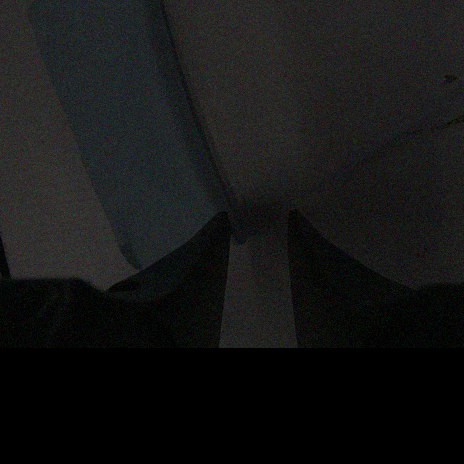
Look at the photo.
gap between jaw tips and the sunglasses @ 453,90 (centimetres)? 9.3 cm.
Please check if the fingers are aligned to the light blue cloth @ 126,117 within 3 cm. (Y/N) N.
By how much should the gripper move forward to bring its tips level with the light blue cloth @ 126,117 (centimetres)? 4.6 cm.
